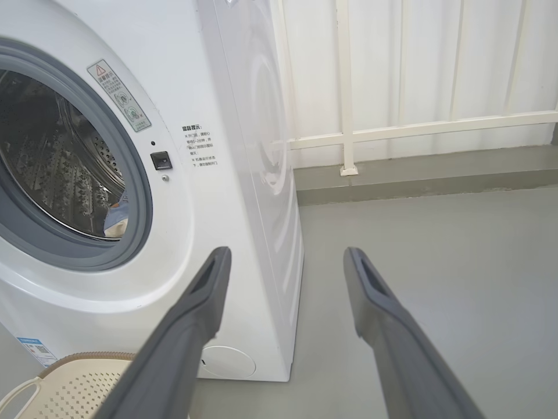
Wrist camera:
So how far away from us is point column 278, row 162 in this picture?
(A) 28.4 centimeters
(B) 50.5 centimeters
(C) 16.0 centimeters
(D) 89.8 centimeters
B
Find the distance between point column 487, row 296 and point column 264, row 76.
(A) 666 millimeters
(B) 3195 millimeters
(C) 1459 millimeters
A
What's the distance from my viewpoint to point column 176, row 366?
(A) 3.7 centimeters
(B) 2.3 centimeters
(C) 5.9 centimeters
C
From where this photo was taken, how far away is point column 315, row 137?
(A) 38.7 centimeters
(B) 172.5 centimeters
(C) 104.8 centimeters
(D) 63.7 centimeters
C
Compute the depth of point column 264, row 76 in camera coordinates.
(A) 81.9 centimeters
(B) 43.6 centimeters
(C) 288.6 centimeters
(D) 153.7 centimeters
B
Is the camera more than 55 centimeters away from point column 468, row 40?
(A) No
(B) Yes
B
